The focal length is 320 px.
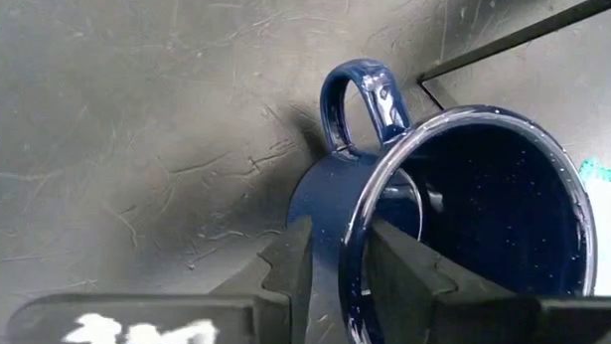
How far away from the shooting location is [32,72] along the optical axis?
5.45 inches

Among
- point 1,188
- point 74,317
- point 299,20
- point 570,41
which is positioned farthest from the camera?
point 570,41

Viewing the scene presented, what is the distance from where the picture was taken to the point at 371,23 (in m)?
0.19

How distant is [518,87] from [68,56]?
0.898ft

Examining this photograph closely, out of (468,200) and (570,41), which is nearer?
(468,200)

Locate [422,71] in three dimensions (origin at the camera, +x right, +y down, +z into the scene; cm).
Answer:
(7.6, -6.5, 20.6)

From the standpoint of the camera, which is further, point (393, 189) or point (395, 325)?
point (393, 189)

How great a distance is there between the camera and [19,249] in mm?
138

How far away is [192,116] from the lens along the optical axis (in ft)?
0.53

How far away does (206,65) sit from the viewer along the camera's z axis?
0.16 metres

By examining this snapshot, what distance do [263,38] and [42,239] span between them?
14.2 cm

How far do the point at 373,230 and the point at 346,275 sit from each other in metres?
0.01

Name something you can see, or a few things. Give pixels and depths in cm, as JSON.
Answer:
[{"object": "dark navy mug", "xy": [463, 211], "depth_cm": 15.7}]

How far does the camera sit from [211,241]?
6.46 inches

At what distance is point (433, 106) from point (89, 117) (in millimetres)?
192

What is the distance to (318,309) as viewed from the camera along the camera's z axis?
18.2cm

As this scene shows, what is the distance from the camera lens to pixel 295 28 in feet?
0.58

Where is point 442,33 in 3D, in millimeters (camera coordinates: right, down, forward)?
(90, -91, 210)
